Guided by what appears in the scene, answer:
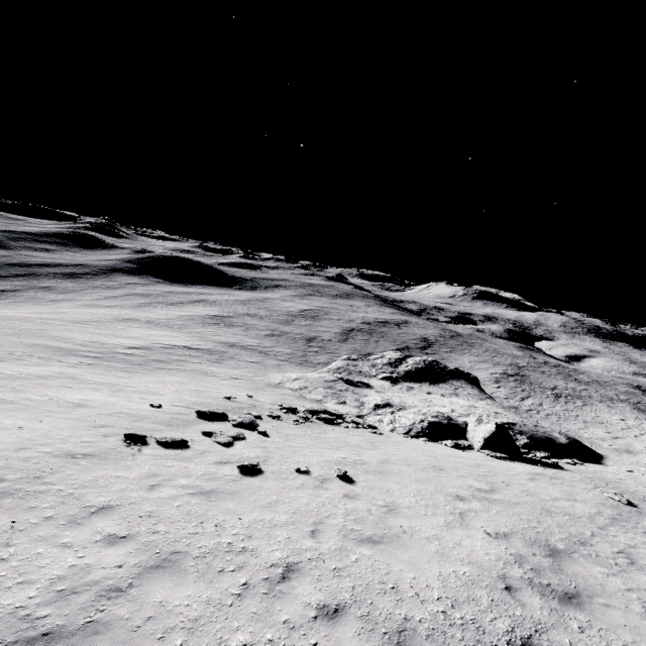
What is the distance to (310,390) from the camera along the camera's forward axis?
1168 inches

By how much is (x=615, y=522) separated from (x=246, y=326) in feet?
201

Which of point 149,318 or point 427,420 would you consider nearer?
point 427,420

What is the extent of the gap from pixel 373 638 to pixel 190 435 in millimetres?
9367

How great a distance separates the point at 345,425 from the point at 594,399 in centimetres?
5540

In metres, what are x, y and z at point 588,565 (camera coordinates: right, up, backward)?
(6.50, -5.93, -7.89)

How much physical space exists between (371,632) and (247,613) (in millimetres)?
1975

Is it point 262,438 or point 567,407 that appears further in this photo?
point 567,407

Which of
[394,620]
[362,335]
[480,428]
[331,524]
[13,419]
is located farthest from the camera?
[362,335]

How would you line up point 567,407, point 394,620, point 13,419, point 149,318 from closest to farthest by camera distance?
point 394,620 < point 13,419 < point 567,407 < point 149,318

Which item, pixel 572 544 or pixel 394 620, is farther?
pixel 572 544

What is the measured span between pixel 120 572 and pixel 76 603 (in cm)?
69

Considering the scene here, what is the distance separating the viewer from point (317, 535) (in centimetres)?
723

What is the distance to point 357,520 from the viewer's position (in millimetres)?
8164

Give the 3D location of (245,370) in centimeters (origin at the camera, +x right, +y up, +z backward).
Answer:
(-805, -500, -3366)

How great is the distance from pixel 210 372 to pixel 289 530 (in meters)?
23.5

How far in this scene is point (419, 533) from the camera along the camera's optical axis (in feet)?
26.4

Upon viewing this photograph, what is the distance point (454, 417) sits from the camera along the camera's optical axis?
83.3 feet

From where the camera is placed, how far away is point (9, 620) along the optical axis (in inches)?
168

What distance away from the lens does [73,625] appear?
434cm

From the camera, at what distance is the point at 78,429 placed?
10945 mm

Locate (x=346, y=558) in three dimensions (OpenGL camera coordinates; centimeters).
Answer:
(49, -483, -662)

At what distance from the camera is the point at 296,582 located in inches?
226
